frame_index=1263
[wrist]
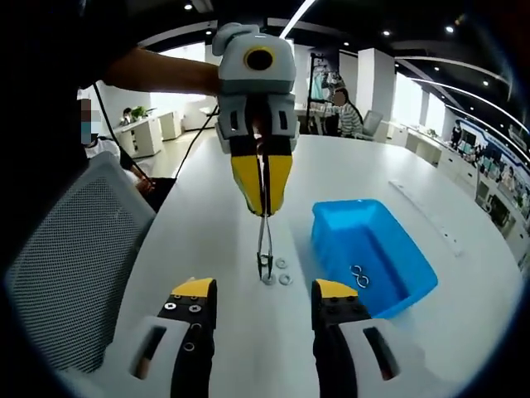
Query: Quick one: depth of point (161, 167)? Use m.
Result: 2.27m.
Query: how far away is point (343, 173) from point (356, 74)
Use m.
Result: 4.50m.
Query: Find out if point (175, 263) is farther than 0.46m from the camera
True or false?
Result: False.
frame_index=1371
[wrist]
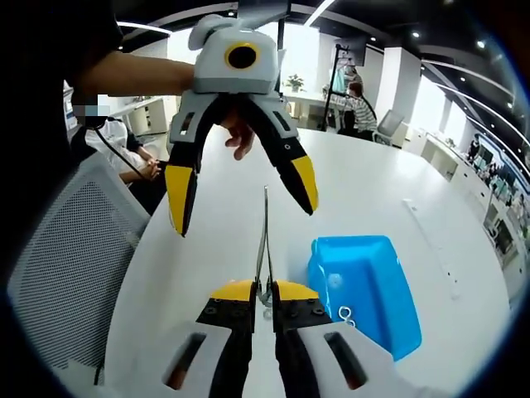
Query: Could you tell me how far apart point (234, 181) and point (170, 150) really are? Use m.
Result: 0.25m.
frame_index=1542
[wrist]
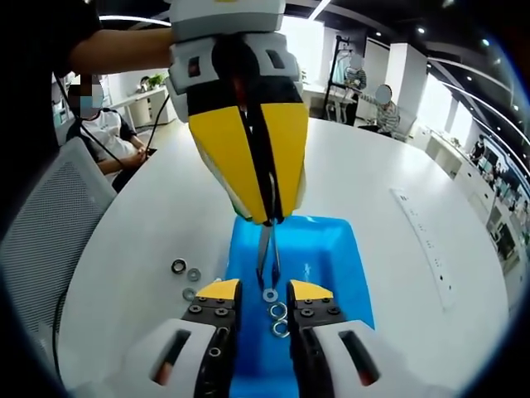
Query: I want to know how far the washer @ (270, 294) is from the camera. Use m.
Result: 0.16m.
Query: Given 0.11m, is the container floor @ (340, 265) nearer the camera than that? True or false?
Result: False.
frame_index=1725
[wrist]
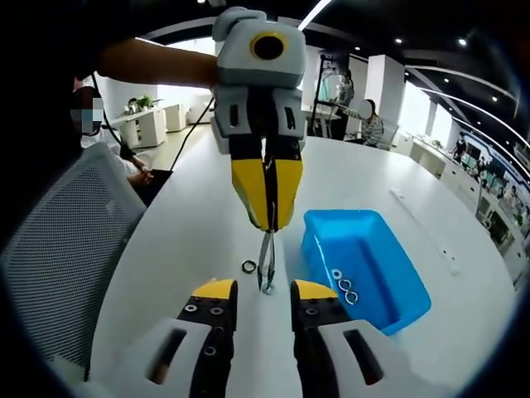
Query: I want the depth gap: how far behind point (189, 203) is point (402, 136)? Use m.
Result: 1.98m.
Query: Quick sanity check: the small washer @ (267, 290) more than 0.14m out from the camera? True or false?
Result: True.
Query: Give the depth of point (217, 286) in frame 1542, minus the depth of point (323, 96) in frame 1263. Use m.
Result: -1.49m.
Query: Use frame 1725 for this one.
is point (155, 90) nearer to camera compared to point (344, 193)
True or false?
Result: False.
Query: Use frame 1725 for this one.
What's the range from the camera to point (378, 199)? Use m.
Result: 0.36m.
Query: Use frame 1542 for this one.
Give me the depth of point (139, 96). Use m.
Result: 1.96m.
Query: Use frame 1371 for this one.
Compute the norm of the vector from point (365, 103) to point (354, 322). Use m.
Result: 2.40m.
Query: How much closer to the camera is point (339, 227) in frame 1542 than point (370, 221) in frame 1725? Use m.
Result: 0.05m.
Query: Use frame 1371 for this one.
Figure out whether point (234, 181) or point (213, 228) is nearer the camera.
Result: Point (213, 228).
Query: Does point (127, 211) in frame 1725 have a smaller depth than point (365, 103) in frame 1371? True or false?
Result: True.
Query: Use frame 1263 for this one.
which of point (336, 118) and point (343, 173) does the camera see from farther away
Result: Point (336, 118).
